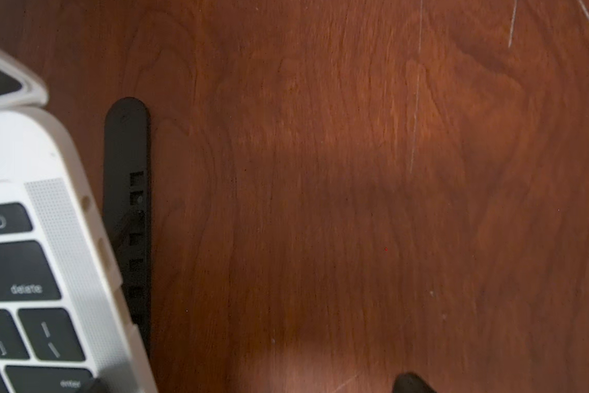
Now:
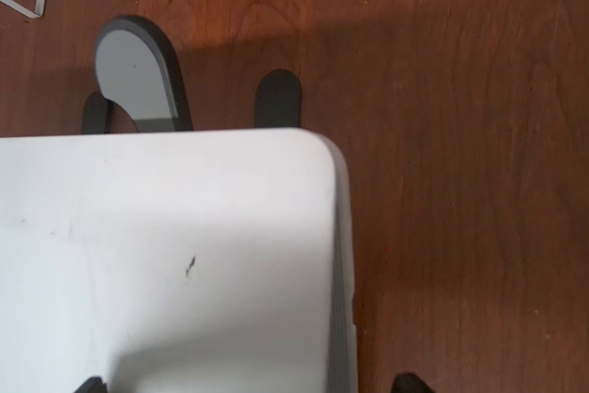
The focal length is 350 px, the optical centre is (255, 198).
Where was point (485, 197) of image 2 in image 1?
[376, 185]
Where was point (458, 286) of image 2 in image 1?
[359, 276]
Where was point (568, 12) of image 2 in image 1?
[429, 15]
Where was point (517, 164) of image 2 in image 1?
[401, 151]
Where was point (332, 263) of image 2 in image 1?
moved
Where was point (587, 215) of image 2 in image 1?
[463, 193]
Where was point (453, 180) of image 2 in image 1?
[347, 171]
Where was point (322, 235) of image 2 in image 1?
moved
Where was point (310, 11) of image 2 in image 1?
[204, 17]
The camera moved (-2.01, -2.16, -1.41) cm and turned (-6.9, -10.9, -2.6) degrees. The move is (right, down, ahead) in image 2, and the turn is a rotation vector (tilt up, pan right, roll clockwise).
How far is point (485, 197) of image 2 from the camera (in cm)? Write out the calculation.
In image 1: (376, 185)
Lens distortion: small
With the camera's turn undone = (376, 185) rotated by (6.9, 10.9, 2.6) degrees = (460, 147)
Parallax in y = 147 - 197 = -50 px
Pixels from centre = 147 - 198 = -51 px
Depth = (focal length × move down - pixels from centre × move ahead) / parallax = (350 × (-2.16) - (-51) × (-1.41)) / (-50) = (-756 - 71.91) / (-50) = -827.91 / (-50) = 16.6 cm
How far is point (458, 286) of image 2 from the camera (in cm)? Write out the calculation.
In image 1: (359, 276)
Lens distortion: small, but non-square pixels can throw off triangulation
Estimated depth ≈ 16.7 cm
